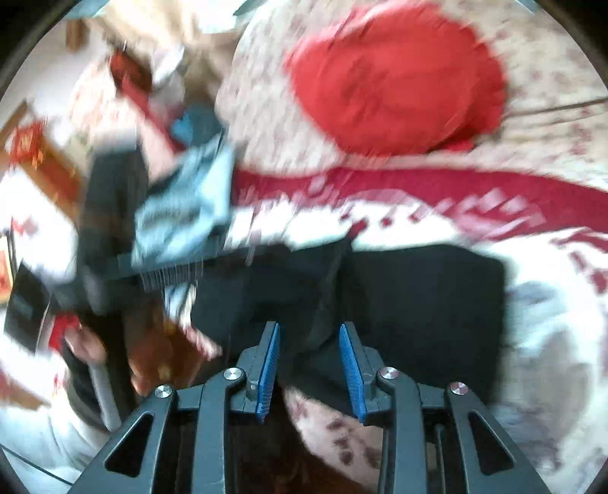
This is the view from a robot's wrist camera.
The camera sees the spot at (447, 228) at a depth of 20cm.
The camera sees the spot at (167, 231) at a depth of 49cm.
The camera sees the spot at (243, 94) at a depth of 64cm.
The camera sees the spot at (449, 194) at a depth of 22cm.
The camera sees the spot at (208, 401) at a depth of 6cm.
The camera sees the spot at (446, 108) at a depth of 25cm.
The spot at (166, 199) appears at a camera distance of 49cm.
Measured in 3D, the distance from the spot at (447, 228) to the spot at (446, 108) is 23cm.
